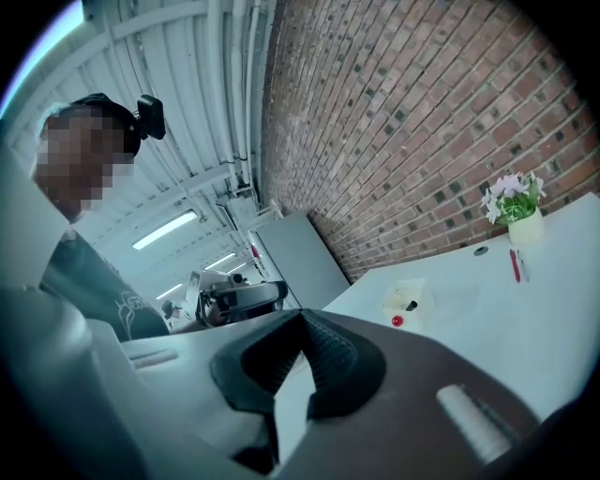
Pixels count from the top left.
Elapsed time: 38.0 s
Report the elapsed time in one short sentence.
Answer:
The elapsed time is 38.0 s.
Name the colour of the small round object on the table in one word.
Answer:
Red
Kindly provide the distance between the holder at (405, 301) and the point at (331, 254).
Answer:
About 1.11 m.
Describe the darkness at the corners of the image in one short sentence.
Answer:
The corners fade to black, as in a fisheye lens view.
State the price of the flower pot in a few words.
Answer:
Can't tell from the photo.
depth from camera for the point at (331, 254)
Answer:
About 1.43 m.
